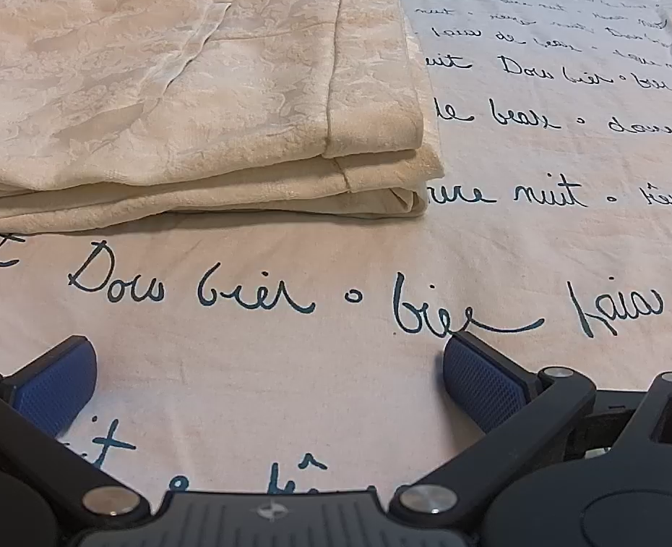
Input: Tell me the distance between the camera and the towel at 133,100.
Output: 19.2 centimetres
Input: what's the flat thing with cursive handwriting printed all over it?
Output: a fabric sheet
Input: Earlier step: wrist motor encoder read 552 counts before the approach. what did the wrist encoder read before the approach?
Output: It read 552 counts before the approach.
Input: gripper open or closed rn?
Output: open
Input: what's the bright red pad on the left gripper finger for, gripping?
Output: probably gripping, but it's blue, not red
